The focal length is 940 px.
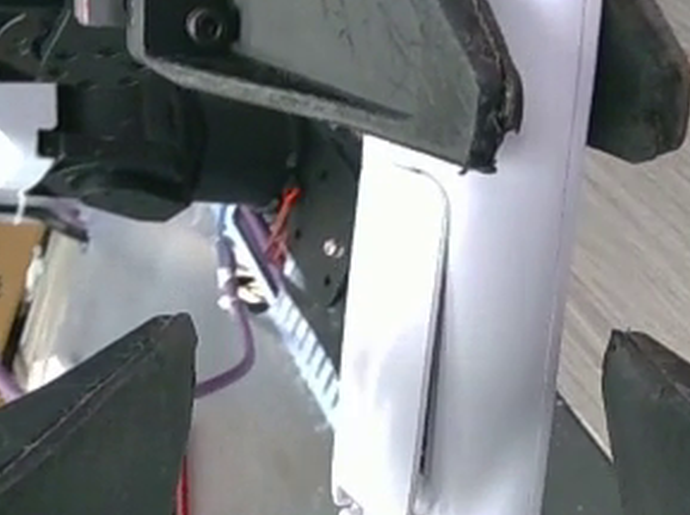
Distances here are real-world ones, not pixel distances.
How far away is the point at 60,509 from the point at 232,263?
493 mm

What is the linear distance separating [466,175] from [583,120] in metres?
0.018

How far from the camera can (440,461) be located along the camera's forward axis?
5.79 inches

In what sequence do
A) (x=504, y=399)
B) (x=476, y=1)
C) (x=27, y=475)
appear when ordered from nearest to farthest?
(x=27, y=475) < (x=476, y=1) < (x=504, y=399)

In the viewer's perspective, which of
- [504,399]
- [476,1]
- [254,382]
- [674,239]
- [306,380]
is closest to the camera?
[476,1]

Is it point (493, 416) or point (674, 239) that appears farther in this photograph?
point (674, 239)

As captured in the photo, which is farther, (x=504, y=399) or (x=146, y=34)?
(x=146, y=34)

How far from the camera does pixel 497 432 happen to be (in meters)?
0.141

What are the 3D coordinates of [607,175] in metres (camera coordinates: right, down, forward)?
(0.098, -0.031, 0.343)

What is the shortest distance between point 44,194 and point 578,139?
1.223 feet

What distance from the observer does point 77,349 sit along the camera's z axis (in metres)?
0.832

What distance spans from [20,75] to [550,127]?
0.234 m

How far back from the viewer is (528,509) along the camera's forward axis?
0.485 ft

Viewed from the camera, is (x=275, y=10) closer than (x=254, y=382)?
Yes

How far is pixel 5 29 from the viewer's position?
0.943ft

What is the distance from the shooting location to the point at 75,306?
2.766 feet

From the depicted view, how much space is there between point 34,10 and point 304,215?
246 millimetres

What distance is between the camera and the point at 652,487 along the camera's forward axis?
0.379 ft

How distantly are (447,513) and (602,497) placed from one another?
213 millimetres

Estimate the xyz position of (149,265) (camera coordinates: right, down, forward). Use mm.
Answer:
(-144, 6, 707)

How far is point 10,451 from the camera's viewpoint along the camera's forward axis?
3.65 inches

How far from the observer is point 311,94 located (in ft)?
0.457

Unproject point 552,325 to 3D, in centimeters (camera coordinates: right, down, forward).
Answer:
(3.1, 1.0, 13.8)
